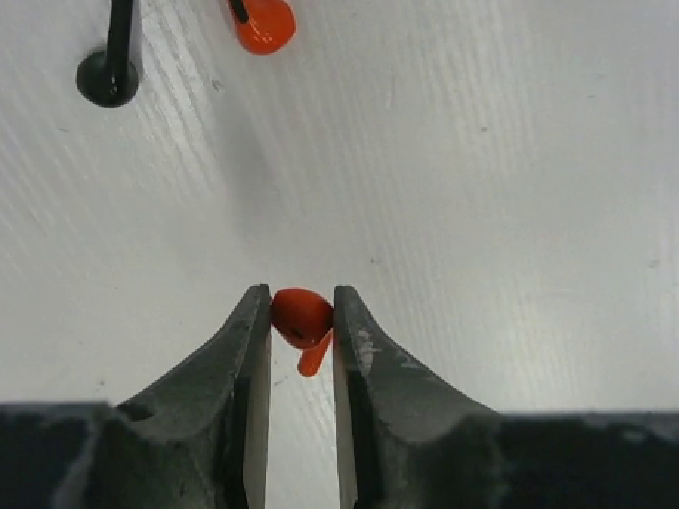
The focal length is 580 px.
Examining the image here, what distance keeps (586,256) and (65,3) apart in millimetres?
188

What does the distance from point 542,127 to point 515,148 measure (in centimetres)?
1.0

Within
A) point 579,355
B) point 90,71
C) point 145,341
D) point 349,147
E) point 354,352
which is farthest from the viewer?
point 579,355

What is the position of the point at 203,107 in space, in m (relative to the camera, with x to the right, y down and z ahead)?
(-0.040, -0.043, 0.166)

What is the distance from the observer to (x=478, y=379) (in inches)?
9.60

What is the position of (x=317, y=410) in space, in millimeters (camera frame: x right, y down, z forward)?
(-10, 65, 244)

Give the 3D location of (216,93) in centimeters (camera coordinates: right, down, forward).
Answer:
(-3.6, -4.7, 16.4)

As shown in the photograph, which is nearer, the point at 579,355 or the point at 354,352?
the point at 354,352

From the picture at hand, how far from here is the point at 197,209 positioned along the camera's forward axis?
0.606ft

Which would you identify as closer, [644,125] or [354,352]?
[354,352]

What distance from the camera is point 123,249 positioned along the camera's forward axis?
190 mm

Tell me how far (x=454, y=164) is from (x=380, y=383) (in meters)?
0.12

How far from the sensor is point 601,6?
0.535ft

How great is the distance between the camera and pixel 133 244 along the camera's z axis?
189 mm

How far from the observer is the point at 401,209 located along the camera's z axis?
0.19m

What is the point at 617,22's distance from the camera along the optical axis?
0.17 metres

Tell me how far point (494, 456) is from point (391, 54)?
0.484ft

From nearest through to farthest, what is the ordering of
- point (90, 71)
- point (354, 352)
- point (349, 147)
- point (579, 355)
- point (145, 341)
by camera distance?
point (354, 352)
point (90, 71)
point (349, 147)
point (145, 341)
point (579, 355)

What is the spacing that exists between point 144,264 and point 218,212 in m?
0.03

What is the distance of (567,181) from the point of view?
0.639 ft

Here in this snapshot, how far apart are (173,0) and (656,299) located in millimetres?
204

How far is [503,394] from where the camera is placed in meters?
0.25

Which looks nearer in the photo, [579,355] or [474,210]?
[474,210]
